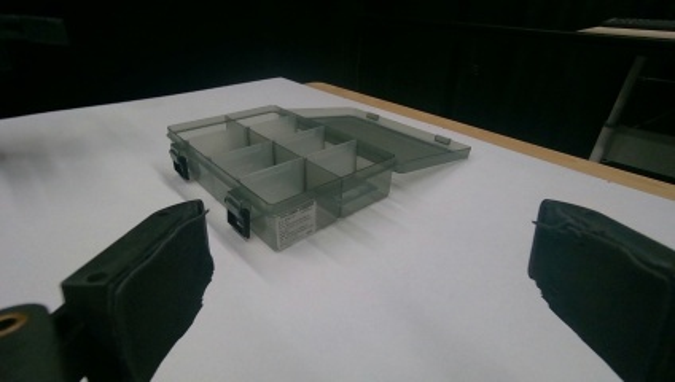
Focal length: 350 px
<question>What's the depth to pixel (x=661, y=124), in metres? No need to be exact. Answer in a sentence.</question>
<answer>The z-distance from the camera to pixel (x=661, y=124) is 1.36 m.</answer>
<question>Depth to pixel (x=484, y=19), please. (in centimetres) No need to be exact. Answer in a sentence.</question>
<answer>The estimated depth of pixel (x=484, y=19) from the camera is 151 cm.</answer>
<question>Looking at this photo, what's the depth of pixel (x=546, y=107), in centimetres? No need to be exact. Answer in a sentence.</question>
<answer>Relative to the camera, pixel (x=546, y=107) sits at a depth of 160 cm.</answer>
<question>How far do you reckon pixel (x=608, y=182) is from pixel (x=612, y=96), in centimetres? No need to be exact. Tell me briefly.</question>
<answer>Straight-line distance, pixel (x=608, y=182) to pixel (x=612, y=96): 144 cm.</answer>
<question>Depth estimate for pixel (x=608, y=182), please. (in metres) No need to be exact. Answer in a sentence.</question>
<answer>Looking through the camera, pixel (x=608, y=182) is about 0.37 m away.</answer>
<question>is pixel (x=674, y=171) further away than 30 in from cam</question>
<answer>yes</answer>
